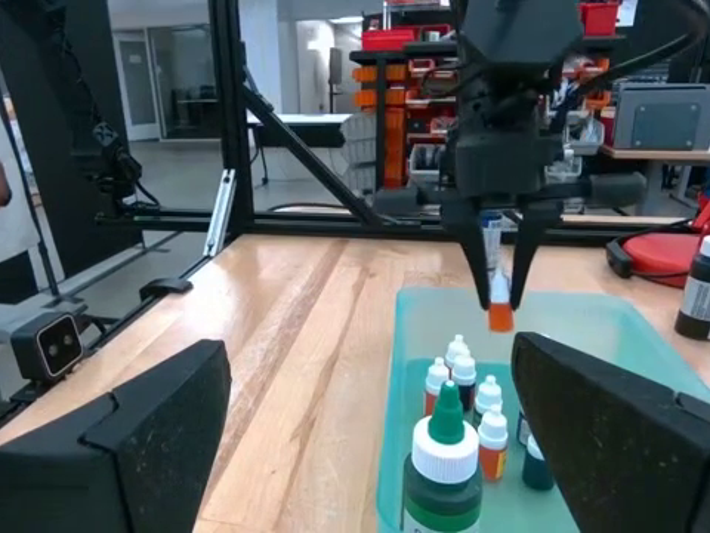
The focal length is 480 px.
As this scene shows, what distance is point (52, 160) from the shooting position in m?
2.35

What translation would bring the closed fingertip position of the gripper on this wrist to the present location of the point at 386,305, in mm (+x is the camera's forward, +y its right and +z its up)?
(427, 31, -24)

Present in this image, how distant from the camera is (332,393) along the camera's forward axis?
1.271ft

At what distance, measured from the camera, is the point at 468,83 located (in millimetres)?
333

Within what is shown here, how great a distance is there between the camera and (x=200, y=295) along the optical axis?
1.849ft

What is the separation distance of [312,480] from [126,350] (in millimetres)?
246

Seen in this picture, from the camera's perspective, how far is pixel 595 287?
0.58m

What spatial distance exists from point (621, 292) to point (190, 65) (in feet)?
14.62

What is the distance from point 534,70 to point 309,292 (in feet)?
1.20

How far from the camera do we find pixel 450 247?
0.72 meters

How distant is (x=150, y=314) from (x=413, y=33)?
209.5 centimetres

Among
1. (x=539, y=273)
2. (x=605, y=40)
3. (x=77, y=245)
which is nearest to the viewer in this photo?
(x=539, y=273)

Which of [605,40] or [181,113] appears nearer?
[605,40]

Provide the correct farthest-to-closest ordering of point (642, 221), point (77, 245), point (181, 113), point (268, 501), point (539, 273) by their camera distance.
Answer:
point (181, 113) → point (77, 245) → point (642, 221) → point (539, 273) → point (268, 501)

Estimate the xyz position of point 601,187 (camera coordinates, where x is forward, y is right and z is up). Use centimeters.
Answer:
(32.2, 16.0, 5.1)

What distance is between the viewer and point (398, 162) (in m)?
2.35

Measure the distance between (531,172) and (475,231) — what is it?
0.06 meters

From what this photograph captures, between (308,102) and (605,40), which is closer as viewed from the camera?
(605,40)

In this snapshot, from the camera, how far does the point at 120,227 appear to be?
32.64 inches

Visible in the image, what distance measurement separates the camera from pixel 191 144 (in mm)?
4483

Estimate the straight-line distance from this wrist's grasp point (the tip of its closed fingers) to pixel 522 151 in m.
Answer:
0.23

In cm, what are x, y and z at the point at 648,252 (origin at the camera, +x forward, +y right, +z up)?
(61.1, 36.1, 1.7)

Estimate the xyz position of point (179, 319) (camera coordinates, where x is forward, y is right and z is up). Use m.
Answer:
(0.506, -0.189, -0.057)

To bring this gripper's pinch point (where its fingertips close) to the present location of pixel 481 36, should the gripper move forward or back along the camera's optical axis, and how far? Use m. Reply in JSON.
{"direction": "forward", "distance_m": 0.163}

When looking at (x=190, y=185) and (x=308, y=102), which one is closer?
(x=190, y=185)

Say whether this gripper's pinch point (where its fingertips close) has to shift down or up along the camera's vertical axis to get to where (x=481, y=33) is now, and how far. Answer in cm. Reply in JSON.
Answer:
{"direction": "up", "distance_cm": 14.9}

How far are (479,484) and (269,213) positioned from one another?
67.0cm
